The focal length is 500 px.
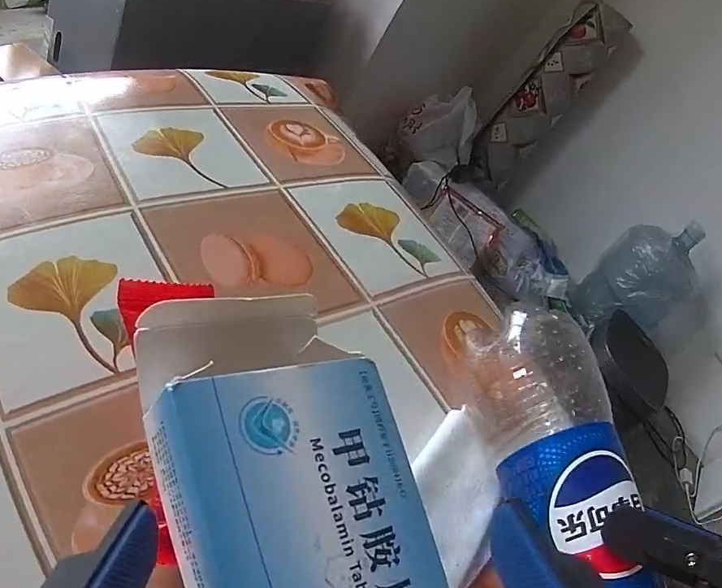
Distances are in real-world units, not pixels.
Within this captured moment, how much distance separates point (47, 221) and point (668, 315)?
139.8 cm

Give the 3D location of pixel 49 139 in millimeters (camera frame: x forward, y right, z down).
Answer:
(250, -182, -102)

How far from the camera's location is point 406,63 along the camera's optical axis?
48.81 inches

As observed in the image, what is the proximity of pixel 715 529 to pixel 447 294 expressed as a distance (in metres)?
1.408

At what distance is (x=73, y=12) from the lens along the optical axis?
772 millimetres

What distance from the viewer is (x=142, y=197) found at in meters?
0.250

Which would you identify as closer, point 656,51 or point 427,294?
point 427,294

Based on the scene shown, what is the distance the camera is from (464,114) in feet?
4.423

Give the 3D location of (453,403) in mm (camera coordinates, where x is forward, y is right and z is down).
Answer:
(251, 48, 55)

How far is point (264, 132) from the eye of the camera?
346 mm

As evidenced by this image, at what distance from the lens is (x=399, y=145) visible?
141.6 centimetres

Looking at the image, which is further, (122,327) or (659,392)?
(659,392)

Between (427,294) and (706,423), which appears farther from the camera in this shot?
(706,423)

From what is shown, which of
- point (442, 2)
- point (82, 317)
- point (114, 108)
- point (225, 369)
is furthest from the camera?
point (442, 2)

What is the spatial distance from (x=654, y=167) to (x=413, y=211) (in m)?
1.267

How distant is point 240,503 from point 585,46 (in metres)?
1.461

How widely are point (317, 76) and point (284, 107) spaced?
3.236 ft

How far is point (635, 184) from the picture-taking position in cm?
131.8

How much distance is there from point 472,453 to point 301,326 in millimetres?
112

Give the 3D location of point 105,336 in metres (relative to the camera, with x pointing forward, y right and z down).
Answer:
(0.187, -0.105, 0.015)

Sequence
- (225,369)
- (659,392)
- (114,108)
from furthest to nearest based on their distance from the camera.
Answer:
1. (659,392)
2. (114,108)
3. (225,369)

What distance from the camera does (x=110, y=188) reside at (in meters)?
0.245

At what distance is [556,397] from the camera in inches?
7.64
